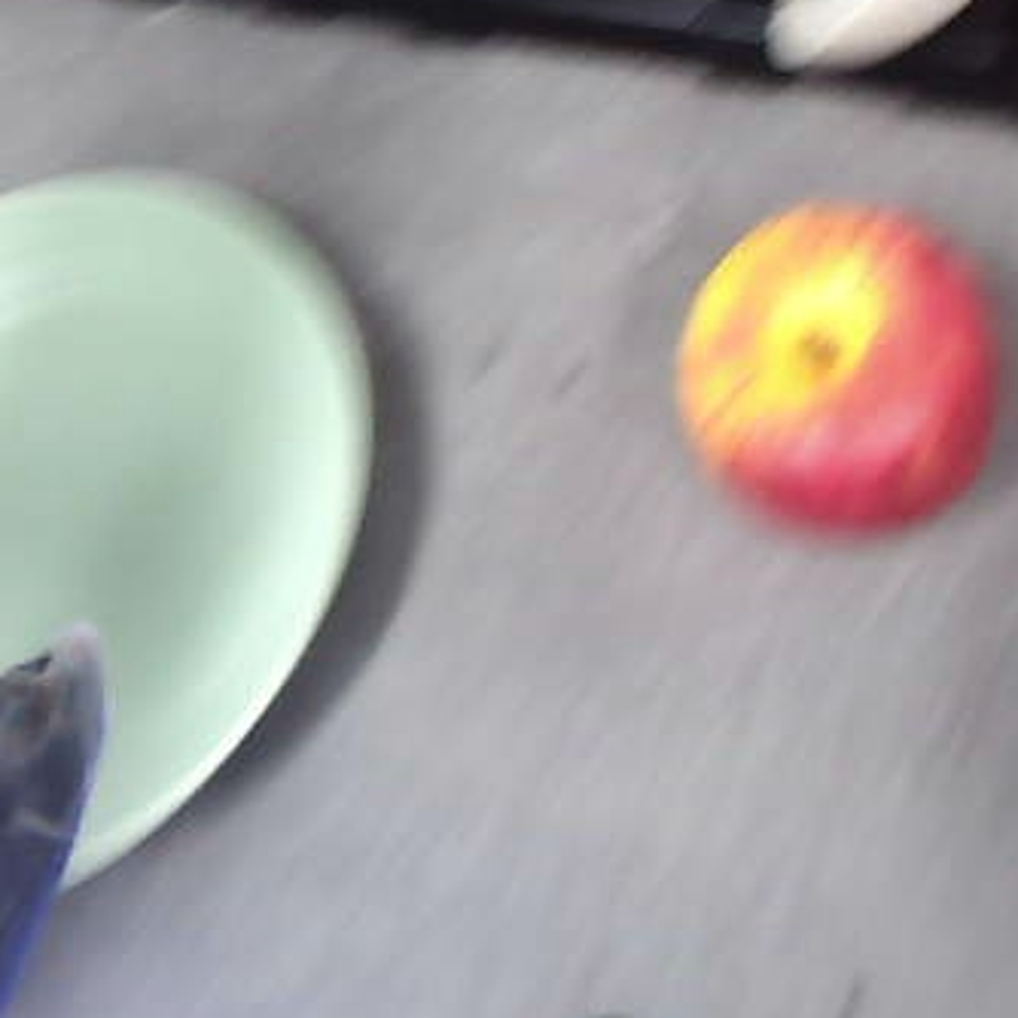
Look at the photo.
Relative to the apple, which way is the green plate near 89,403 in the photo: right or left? left
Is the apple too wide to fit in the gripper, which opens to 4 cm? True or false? true
